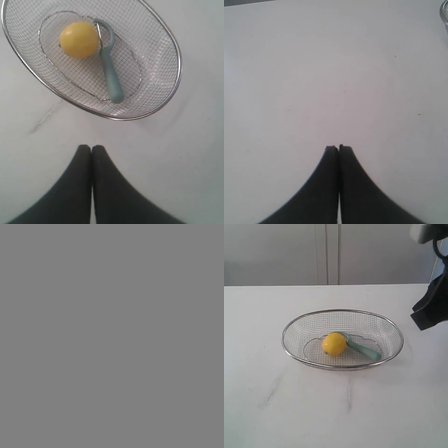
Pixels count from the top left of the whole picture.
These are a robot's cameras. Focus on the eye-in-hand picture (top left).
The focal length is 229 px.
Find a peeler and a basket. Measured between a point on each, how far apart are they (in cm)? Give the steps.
Peeler: pixel (111, 75), depth ≈ 38.9 cm
Basket: pixel (173, 46), depth ≈ 37.3 cm
Offset across the image ≈ 10.7 cm
Depth offset = 38.9 − 37.3 = 1.6 cm
Straight-line distance = √(offset across the image² + depth offset²) = √(10.7² + 1.6²) = 10.8 cm
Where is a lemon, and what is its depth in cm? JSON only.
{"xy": [78, 40], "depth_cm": 37.3}
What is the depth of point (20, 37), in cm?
39.2
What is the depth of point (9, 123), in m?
0.38
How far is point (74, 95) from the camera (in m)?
0.40
